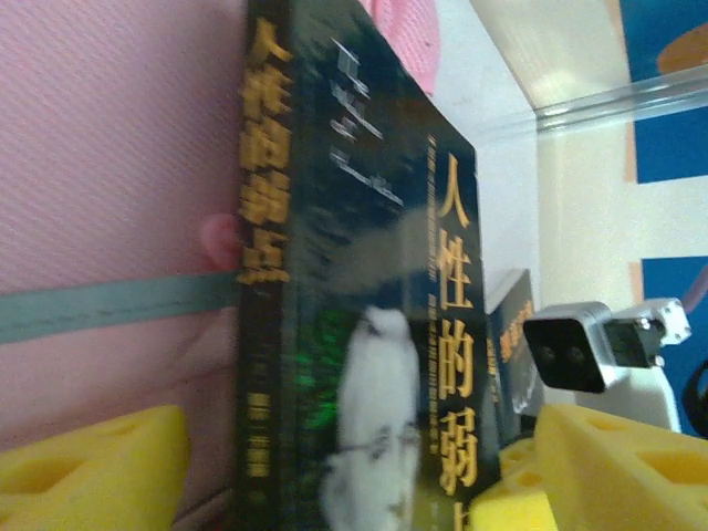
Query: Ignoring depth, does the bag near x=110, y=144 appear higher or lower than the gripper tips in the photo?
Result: Higher
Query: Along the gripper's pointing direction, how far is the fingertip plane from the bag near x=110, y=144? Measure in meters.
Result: 0.030 m
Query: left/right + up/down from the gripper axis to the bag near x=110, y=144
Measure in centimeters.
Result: Left by 5.7 cm; up by 5.4 cm
